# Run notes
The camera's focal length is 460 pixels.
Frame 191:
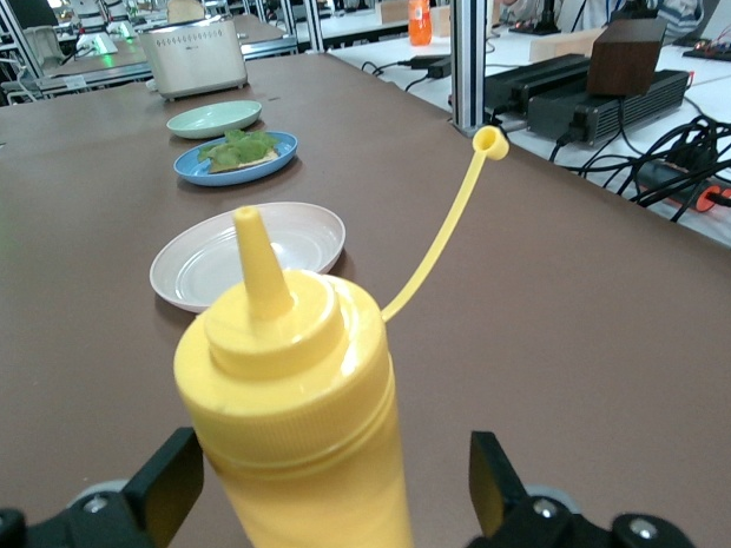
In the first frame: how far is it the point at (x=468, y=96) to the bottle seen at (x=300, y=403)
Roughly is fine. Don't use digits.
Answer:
Seventy-three centimetres
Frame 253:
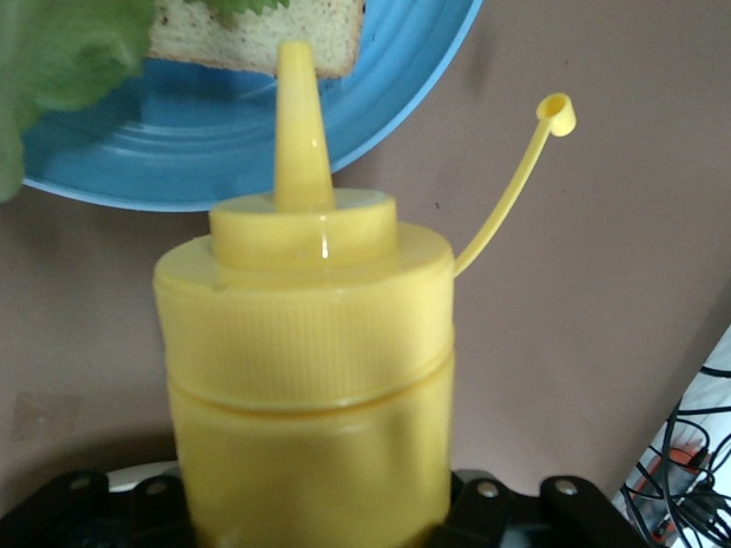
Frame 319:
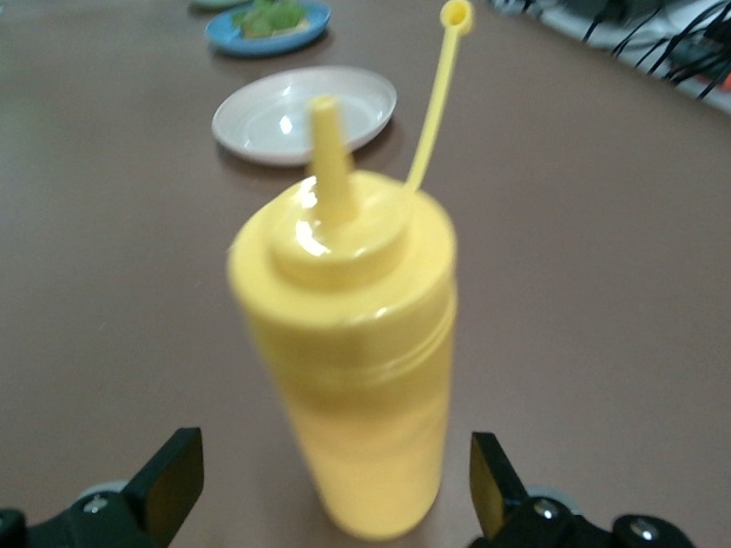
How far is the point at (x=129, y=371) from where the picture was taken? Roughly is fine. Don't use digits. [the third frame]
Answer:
Thirty centimetres
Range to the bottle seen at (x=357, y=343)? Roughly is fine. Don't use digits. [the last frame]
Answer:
Eleven centimetres
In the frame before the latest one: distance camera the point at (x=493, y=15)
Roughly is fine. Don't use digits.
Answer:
Eighteen centimetres
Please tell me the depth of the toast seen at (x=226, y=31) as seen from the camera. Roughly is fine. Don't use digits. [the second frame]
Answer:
Fourteen centimetres
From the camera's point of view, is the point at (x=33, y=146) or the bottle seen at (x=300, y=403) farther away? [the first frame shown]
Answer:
The point at (x=33, y=146)
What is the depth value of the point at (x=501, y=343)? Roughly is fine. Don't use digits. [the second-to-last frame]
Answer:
Twenty-eight centimetres
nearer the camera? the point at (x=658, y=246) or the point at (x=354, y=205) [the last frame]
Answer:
The point at (x=354, y=205)
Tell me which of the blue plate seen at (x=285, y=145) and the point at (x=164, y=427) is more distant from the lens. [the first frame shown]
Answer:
The blue plate seen at (x=285, y=145)
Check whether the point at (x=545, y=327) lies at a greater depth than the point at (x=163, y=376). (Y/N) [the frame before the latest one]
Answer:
Y
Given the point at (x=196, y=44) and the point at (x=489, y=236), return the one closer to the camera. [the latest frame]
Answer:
The point at (x=489, y=236)
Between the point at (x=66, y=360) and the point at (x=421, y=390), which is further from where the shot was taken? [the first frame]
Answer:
The point at (x=66, y=360)
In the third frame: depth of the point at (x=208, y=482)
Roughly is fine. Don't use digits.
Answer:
Twenty-four centimetres
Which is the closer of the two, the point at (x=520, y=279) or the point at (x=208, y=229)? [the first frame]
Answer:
The point at (x=520, y=279)
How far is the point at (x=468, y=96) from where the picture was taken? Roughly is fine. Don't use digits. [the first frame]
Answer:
Seventy-four centimetres
